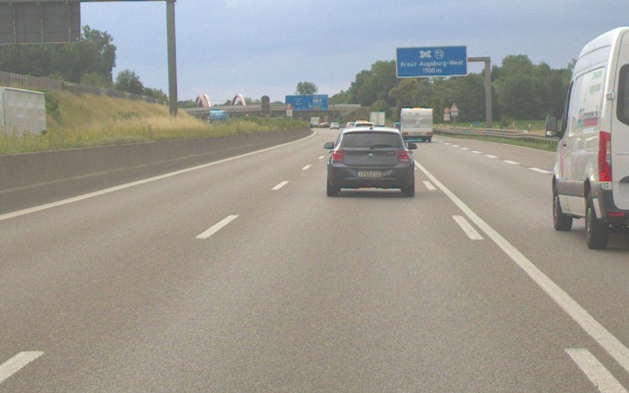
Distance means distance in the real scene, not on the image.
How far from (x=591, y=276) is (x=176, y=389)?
8485 millimetres

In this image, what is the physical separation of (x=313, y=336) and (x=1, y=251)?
29.2 ft

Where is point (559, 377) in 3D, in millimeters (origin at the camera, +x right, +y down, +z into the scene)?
(1443, 1060, 11171)

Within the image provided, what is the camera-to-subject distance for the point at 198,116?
7489 cm

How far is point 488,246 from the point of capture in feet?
74.5

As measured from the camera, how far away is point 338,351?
12.6 metres

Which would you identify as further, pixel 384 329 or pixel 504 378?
pixel 384 329

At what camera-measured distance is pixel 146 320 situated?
47.5ft

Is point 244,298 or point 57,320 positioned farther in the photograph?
point 244,298

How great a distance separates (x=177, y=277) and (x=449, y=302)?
137 inches

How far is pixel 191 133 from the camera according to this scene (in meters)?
65.9

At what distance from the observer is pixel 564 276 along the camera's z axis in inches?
727

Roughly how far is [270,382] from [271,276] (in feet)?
23.9

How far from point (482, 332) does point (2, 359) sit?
11.5 feet

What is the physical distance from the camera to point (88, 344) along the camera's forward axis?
12948 millimetres

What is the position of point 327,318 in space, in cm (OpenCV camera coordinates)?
(10, 92, 1451)

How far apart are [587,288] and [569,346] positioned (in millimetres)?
4517

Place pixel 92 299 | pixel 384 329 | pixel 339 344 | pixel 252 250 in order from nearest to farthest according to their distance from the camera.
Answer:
pixel 339 344 < pixel 384 329 < pixel 92 299 < pixel 252 250

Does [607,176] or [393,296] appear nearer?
[393,296]

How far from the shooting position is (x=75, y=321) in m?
14.4

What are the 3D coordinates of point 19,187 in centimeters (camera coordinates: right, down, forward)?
(-524, -17, 3390)

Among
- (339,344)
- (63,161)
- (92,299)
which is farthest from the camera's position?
(63,161)

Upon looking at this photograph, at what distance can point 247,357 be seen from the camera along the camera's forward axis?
12.2m
